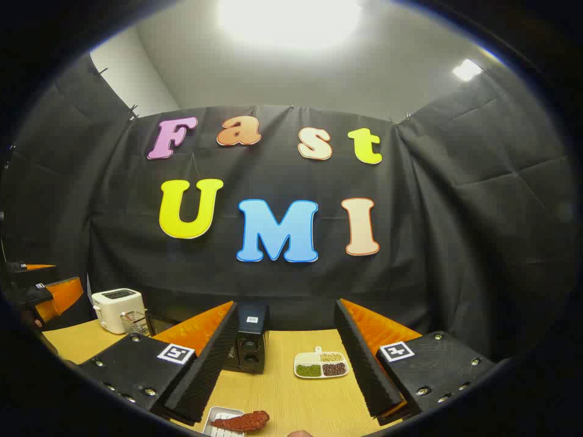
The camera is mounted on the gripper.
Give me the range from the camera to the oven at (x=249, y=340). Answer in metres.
0.375 m.
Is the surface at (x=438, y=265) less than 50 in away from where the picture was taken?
Yes.
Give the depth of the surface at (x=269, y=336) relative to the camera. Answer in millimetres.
641 mm.
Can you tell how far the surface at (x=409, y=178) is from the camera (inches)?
36.3 in.
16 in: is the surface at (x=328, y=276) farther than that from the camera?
Yes.
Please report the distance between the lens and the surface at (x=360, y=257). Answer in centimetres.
81.6 cm.
